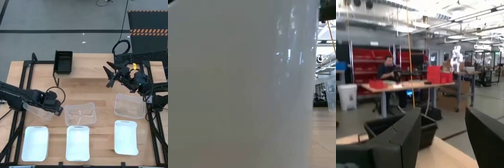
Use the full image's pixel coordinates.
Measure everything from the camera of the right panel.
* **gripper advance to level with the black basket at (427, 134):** 8.4 in.
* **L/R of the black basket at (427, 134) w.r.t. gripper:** Left.
